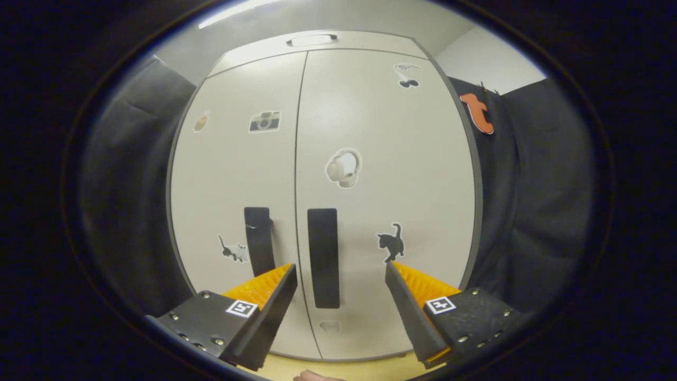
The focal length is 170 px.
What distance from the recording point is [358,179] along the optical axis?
20.7 centimetres

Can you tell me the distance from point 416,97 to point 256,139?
25.6cm

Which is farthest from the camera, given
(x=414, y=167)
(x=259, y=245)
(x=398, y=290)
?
(x=414, y=167)

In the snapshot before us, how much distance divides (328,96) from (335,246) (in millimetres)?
230

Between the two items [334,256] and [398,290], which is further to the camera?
[334,256]

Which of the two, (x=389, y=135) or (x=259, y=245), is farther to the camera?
(x=389, y=135)

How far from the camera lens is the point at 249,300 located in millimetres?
77

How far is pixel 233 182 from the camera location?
0.207 m

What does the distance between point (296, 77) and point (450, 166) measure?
289 mm

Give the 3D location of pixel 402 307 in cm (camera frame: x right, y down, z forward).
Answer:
(4.5, 9.2, 8.9)

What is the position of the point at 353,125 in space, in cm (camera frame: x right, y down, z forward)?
(1.8, -10.5, 20.8)

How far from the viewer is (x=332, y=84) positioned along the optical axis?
0.689ft

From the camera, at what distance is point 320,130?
20.8cm

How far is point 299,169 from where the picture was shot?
20.8 cm

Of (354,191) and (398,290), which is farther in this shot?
(354,191)

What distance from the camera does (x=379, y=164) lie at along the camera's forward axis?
20.7cm

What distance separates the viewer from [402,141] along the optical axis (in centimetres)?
20.7

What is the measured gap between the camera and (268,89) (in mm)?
211

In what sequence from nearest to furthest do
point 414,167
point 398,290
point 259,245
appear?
point 398,290, point 259,245, point 414,167

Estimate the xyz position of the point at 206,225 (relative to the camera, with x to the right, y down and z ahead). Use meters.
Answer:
(-0.213, 0.056, 0.205)

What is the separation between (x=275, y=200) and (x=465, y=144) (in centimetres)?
29.8

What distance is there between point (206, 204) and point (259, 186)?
109 millimetres

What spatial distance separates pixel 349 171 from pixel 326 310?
0.242m
